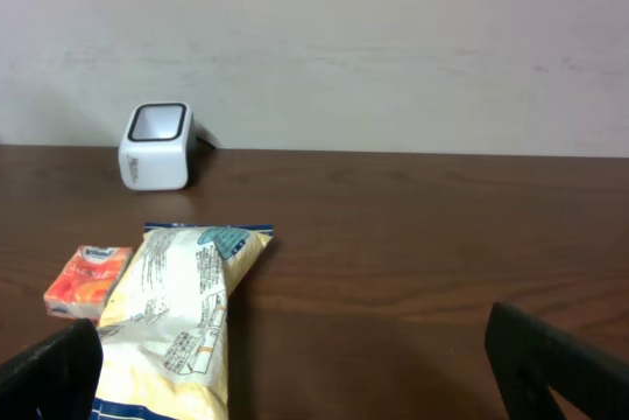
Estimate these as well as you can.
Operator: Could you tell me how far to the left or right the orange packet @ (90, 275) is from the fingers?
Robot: 6.5 inches left
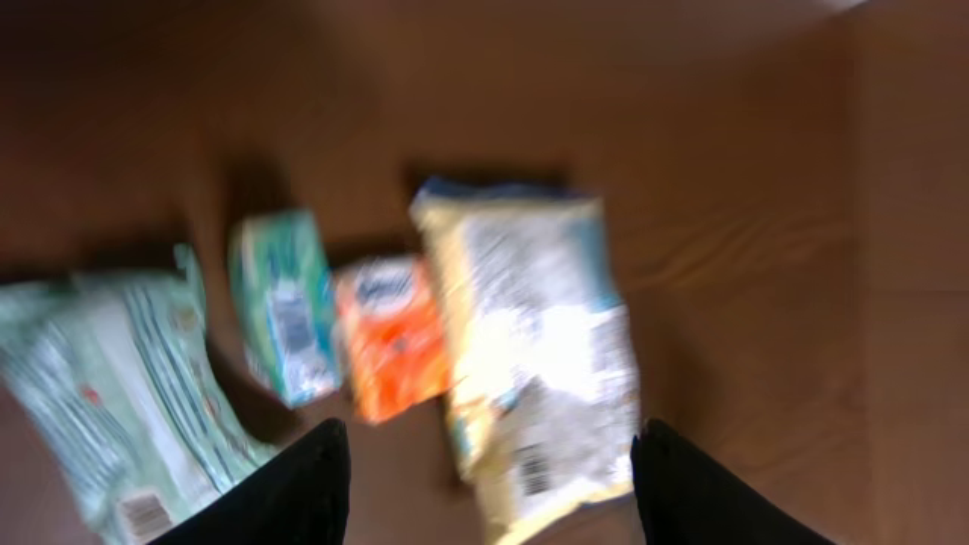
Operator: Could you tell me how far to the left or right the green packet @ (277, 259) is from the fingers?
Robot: 3.2 inches left
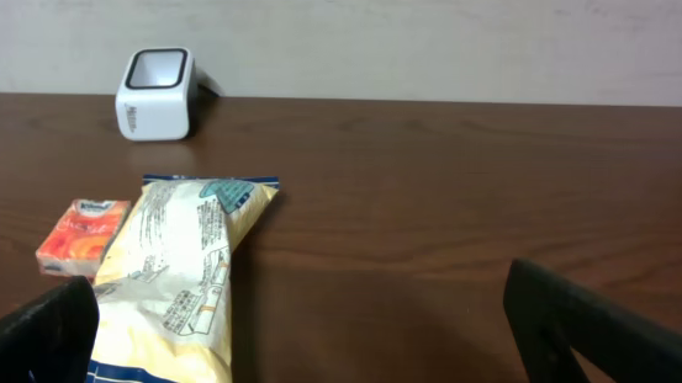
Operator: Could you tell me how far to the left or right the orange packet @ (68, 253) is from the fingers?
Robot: 6.7 inches left
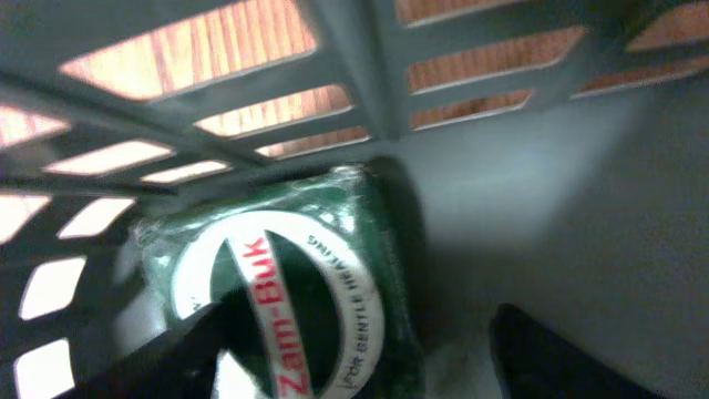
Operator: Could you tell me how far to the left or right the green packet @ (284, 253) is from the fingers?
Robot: 0.7 inches left
